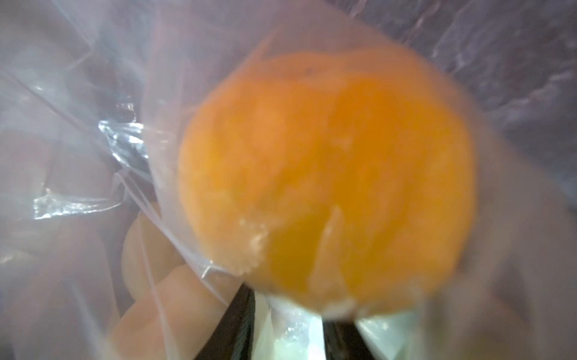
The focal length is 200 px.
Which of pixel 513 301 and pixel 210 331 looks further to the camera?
pixel 210 331

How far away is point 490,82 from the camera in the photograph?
0.066 m

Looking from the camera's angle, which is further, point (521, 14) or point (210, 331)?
point (210, 331)

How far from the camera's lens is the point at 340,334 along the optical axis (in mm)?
63

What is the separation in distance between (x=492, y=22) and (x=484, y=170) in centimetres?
4.4

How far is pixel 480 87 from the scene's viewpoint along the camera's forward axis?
0.067 m

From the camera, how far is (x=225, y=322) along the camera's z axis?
2.74 inches

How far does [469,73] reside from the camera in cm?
6.7

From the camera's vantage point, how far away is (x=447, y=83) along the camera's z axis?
70mm

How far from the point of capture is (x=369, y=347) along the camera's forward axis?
0.061 meters

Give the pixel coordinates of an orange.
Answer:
(328, 174)

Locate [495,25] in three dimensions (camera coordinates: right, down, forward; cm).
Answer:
(6.5, -4.4, 6.2)

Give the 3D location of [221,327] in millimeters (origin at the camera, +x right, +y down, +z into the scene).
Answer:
(-21, 47, 67)

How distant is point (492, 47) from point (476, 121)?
0.021 meters

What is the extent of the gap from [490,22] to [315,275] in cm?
9.8

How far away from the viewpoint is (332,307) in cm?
7.5
